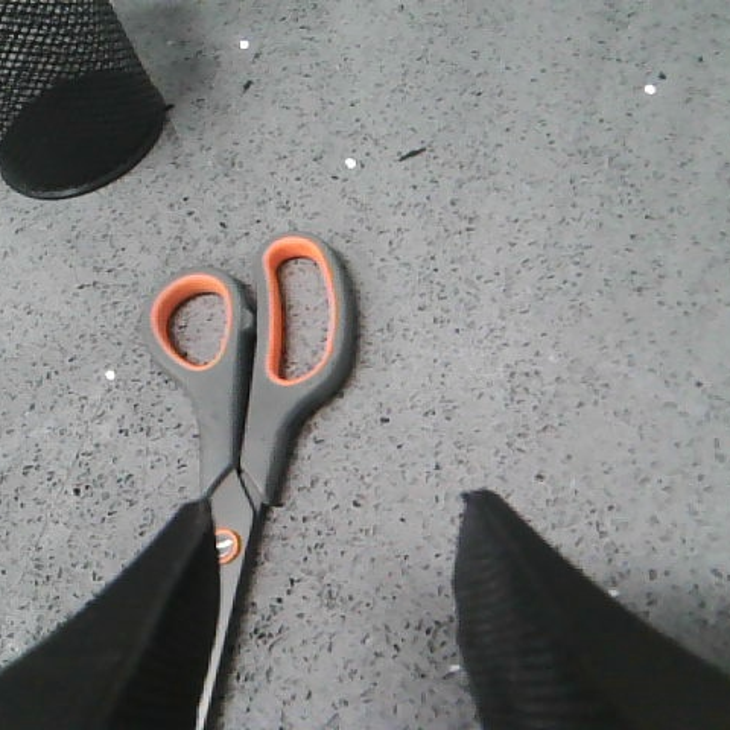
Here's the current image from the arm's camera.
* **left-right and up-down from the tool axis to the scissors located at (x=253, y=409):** 0.028 m left and 0.034 m down.
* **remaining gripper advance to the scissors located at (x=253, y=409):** 0.125 m.
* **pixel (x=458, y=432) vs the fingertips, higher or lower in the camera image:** Higher.
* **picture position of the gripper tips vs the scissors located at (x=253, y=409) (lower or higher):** Lower.
